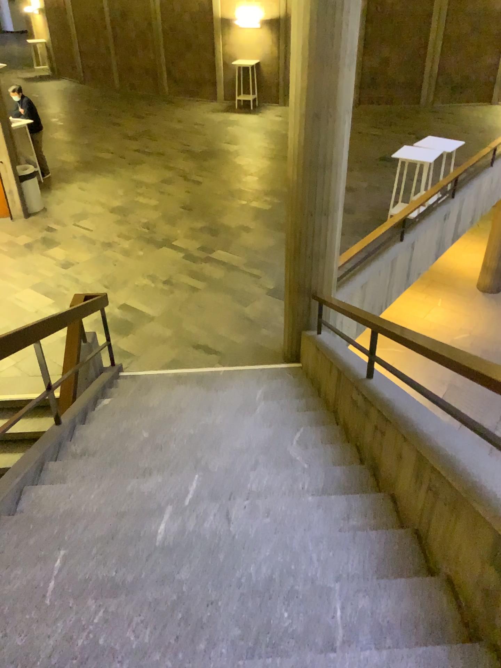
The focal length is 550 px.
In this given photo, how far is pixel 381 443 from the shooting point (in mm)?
2926

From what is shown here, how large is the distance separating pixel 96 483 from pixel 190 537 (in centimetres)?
88

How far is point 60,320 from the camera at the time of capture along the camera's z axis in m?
3.52

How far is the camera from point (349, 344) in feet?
13.8

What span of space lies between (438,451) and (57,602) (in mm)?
1566

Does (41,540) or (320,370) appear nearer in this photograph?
(41,540)

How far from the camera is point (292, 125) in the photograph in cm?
471

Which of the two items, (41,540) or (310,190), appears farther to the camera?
(310,190)

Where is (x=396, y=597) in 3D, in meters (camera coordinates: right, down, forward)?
(0.54, 0.98, 2.01)

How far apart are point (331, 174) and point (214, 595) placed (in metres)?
3.67

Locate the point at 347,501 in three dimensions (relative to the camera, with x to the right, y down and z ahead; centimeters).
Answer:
(50, 89, 282)

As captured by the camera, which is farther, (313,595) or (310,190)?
(310,190)

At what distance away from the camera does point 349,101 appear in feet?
15.1

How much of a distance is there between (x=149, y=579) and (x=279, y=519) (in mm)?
712

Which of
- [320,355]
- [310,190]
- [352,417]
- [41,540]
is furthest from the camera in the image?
[310,190]

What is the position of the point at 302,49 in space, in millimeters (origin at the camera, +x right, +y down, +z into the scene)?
(419, -2181, 4355)

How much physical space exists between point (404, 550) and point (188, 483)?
126 cm

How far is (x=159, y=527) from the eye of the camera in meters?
2.59

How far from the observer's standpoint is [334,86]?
448 cm

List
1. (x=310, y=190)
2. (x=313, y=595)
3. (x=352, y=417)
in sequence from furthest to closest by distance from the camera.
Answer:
(x=310, y=190) > (x=352, y=417) > (x=313, y=595)

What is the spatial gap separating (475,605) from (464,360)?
0.84 metres

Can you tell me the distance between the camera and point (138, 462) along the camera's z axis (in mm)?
3418

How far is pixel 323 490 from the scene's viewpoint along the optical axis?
2955mm
